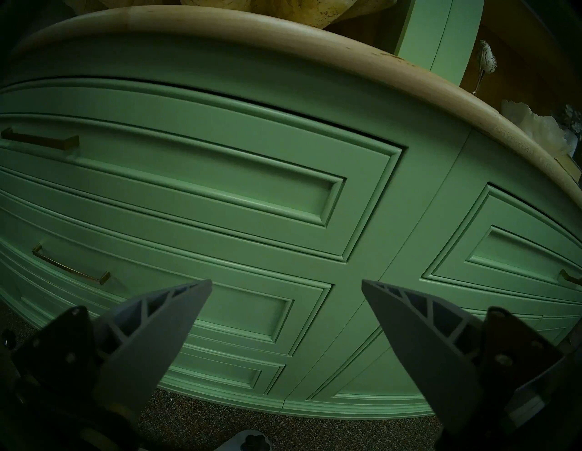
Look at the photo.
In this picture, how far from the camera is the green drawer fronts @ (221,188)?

Around 8.6 in.

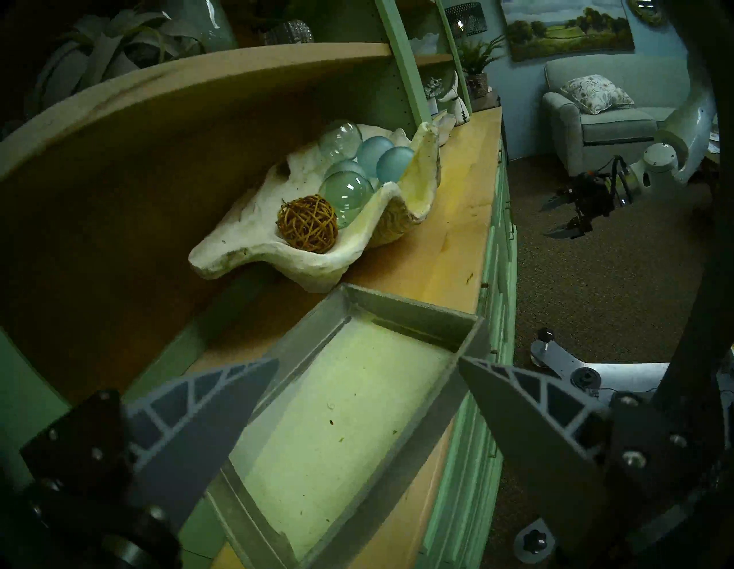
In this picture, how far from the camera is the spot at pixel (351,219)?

Around 19.4 in.

